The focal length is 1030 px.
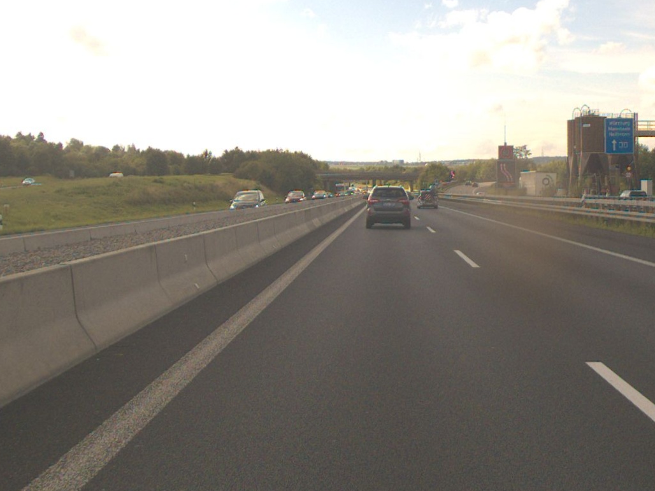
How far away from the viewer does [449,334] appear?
11251 mm

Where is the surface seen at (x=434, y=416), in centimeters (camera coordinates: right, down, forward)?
(74, 112, 711)

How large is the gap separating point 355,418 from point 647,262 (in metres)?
16.7

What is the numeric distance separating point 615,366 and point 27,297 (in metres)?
4.98

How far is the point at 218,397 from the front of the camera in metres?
7.80

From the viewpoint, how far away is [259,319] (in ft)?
41.1

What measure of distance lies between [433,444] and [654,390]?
2559 mm

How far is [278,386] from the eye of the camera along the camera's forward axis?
8153 mm

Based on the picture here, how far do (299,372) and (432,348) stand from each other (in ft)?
6.38

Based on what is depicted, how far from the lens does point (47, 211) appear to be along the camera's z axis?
231 feet

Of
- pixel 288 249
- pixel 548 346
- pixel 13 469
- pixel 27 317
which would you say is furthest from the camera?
pixel 288 249

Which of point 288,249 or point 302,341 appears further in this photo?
point 288,249

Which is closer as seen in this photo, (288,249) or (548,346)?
(548,346)

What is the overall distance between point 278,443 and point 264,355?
136 inches

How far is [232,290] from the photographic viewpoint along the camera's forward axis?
52.3 ft

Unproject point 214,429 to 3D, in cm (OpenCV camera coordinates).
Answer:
(-72, 113, 679)

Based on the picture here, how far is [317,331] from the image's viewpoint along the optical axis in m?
11.5

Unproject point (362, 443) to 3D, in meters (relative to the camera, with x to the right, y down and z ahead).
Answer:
(0.22, 1.17, 6.45)

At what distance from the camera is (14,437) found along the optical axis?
260 inches

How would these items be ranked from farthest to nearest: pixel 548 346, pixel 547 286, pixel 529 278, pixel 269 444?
1. pixel 529 278
2. pixel 547 286
3. pixel 548 346
4. pixel 269 444

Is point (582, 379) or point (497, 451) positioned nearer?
point (497, 451)

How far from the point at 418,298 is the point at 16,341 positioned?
293 inches

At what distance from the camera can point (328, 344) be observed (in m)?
10.5
